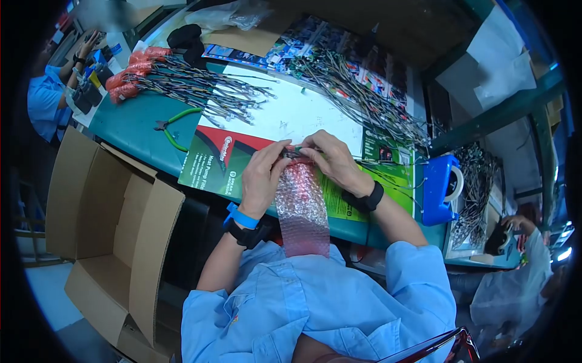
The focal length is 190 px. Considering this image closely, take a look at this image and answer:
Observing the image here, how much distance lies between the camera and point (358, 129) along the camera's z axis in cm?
45.0

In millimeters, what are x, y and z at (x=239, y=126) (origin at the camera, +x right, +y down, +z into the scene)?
(-124, -115, 381)

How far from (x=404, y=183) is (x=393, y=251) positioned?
231mm

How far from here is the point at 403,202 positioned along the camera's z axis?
437mm

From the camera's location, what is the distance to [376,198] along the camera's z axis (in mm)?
312

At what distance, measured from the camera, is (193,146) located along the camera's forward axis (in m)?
0.35

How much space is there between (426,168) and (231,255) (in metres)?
0.57

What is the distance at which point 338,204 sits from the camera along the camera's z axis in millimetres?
395

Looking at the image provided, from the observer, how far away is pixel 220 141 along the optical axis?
1.197ft

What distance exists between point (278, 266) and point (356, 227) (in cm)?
19.0

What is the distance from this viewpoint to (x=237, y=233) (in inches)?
12.01

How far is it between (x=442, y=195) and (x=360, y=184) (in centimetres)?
31.3

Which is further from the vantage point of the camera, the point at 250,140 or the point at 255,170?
the point at 250,140

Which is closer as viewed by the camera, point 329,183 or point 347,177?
point 347,177

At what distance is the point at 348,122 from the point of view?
44.9cm

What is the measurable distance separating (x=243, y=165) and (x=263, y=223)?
12.4cm

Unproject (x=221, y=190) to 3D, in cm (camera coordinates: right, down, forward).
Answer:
(-14.7, 2.3, 34.5)

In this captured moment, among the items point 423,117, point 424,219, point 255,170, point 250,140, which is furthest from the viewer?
point 423,117

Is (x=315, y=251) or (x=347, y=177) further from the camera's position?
(x=315, y=251)

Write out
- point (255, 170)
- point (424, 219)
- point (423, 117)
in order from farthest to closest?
1. point (423, 117)
2. point (424, 219)
3. point (255, 170)

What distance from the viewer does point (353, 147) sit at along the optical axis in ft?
1.44

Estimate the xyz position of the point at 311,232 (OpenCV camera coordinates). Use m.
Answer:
(0.032, 0.111, 0.376)

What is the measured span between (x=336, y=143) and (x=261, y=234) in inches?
8.86
